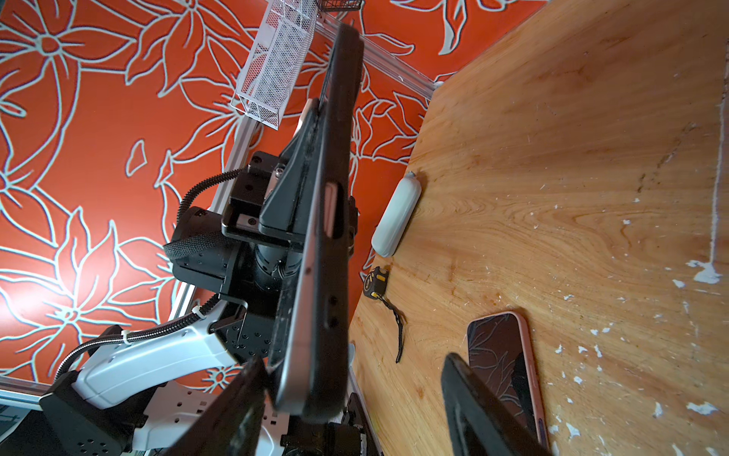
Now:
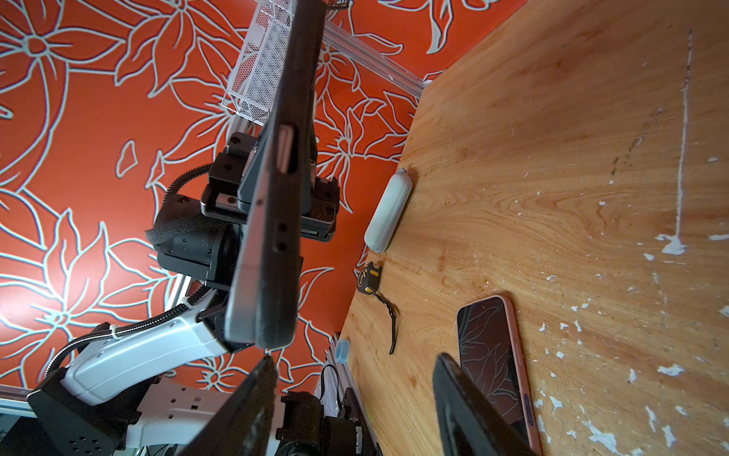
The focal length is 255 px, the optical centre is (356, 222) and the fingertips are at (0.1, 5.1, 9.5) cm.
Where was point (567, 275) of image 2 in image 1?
[587, 296]
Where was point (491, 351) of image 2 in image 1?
[503, 369]
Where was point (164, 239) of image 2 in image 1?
[182, 255]
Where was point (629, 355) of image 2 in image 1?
[654, 388]
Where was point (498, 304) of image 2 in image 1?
[511, 320]
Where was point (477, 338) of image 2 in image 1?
[488, 354]
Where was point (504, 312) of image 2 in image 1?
[517, 330]
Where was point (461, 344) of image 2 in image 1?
[472, 359]
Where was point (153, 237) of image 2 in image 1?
[171, 253]
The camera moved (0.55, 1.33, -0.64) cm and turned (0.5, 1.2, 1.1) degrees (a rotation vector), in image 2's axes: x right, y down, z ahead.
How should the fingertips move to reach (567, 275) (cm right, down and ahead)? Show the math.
In image 1: (587, 296)
Lens distortion: small, but non-square pixels can throw off triangulation
Estimated depth: about 23.2 cm
Right of the camera: about 19.2 cm
Down from the camera: about 4.5 cm
From the fingertips = (right, down, depth) - fingertips = (19.2, 4.5, 23.2) - (0.1, 5.1, 9.5) = (19.1, -0.6, 13.7) cm
Between the fingers? no
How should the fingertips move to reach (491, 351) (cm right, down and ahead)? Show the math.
In image 1: (503, 369)
Lens distortion: small
With the camera's turn undone = (503, 369) rotated by (-0.5, -1.2, -1.1) degrees = (499, 367)
Disparity in y = 367 - 351 = 16 px
Pixels from centre = 367 - 222 = 145 px
Depth = (focal length * move down - pixels from centre * move ahead) / disparity = (255 * 1.33 - 145 * (-0.64)) / 16 = (339.15 - (-92.8)) / 16 = 431.95 / 16 = 27.0 cm
Right of the camera: about 14.2 cm
Down from the camera: about 12.7 cm
From the fingertips = (right, down, depth) - fingertips = (14.2, 12.7, 27.0) - (0.1, 5.1, 9.5) = (14.1, 7.6, 17.5) cm
Between the fingers? no
